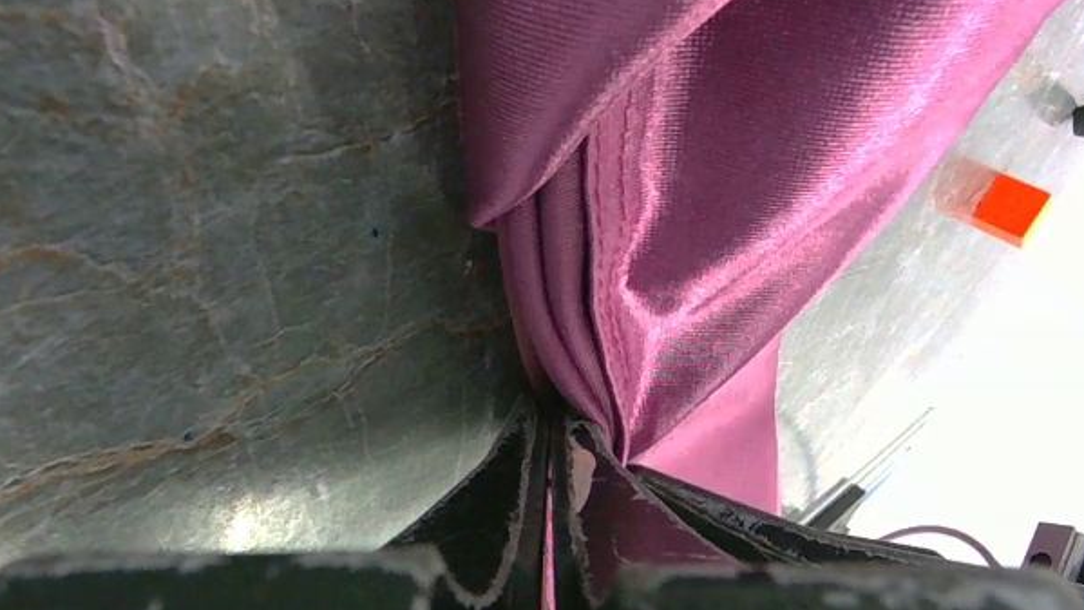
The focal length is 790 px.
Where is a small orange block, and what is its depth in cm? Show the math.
Position in the image: (1012, 205)
Edge pixels: (995, 236), (1023, 181)
Span in the image = √((1023 - 995)² + (236 - 181)²) = 62 px
Actual span ≈ 2.9 cm
Depth = focal length × actual span / span in the image = 790 × 2.9 / 62 = 37.0 cm
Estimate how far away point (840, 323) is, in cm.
29.6
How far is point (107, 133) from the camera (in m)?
0.07
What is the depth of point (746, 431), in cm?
21.4
